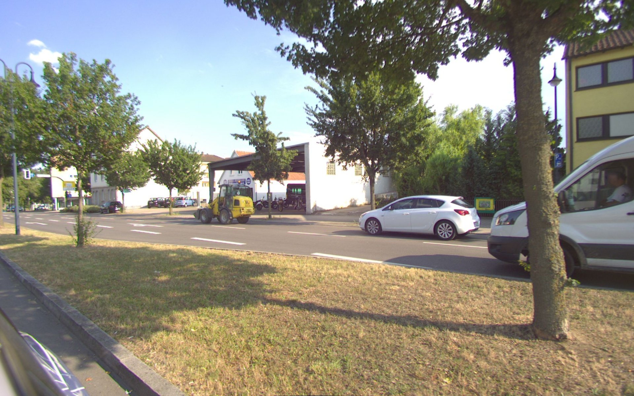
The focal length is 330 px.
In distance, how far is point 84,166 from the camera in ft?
28.7

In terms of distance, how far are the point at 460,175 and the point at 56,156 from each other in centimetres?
2149

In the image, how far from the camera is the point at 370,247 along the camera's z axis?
9559mm

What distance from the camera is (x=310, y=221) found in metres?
20.2

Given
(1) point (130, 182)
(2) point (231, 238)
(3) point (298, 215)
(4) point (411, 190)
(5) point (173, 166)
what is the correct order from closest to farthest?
(2) point (231, 238) → (4) point (411, 190) → (3) point (298, 215) → (5) point (173, 166) → (1) point (130, 182)

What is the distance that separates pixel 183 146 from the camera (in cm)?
3233

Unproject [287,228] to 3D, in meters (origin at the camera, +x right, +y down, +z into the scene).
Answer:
(-1.25, 1.55, 16.73)

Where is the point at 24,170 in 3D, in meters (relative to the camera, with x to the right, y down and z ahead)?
(-14.13, -1.28, 16.20)

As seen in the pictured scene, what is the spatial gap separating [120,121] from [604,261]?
1074cm

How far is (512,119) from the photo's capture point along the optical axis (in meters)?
21.4

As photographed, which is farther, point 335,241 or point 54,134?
point 335,241

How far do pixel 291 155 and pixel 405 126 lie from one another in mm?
8549

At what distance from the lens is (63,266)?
6740 mm

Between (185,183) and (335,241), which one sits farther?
(185,183)

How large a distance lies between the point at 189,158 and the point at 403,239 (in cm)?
2495

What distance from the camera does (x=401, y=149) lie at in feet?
52.6

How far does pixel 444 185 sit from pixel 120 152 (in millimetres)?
20499

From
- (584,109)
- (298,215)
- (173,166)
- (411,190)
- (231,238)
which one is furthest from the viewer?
(173,166)

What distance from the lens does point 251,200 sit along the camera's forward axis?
1832 cm

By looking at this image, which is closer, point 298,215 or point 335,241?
point 335,241

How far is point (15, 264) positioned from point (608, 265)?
11.2m

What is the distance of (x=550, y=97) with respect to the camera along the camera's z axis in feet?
9.39

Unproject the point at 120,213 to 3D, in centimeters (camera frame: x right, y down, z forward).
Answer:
(-2252, 189, 3866)
